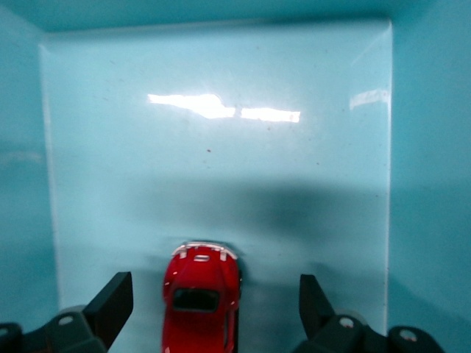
What distance separates the red beetle toy at (200, 297) from the camera? Use metres. Roughly is fine. Digits only.
Answer:
0.15
Find the gripper displacement, left-right and up-down in the camera view, that aligns it with the red beetle toy at (200, 297). Use metres. Roughly is fine. Digits only. Positive means left and down.
Answer:
(0.01, 0.00)
